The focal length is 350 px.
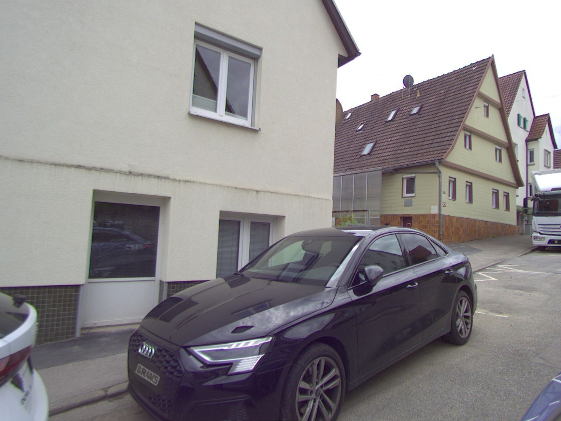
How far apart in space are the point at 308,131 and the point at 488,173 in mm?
18078

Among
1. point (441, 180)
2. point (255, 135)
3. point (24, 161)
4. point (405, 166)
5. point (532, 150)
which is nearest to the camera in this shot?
point (24, 161)

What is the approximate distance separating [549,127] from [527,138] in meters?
2.84

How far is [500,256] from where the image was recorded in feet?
39.9

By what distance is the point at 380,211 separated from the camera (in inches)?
735

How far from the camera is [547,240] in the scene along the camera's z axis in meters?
14.3

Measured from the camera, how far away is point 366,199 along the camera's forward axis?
19.3 m

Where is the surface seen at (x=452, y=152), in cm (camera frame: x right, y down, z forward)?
(896, -289, 1799)

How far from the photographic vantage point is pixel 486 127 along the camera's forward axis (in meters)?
20.0

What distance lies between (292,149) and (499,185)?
20.0 m

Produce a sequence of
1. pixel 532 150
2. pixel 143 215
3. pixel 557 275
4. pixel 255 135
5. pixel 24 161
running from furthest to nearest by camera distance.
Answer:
pixel 532 150
pixel 557 275
pixel 255 135
pixel 143 215
pixel 24 161

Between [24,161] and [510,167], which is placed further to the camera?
[510,167]

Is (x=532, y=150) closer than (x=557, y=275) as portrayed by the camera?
No

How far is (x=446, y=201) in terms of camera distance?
1761 cm

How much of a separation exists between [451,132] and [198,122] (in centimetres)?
1658

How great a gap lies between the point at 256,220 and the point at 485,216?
18.5 meters

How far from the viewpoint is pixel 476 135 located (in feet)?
64.3

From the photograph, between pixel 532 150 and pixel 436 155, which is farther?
pixel 532 150

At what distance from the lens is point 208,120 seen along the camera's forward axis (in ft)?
18.0

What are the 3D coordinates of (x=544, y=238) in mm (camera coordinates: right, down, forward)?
(11086, 1136, 14528)

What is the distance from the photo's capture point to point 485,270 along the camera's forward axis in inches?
379

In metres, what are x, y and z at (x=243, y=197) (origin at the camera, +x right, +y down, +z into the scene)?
(-0.60, -0.20, 5.70)

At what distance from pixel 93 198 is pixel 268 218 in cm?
279
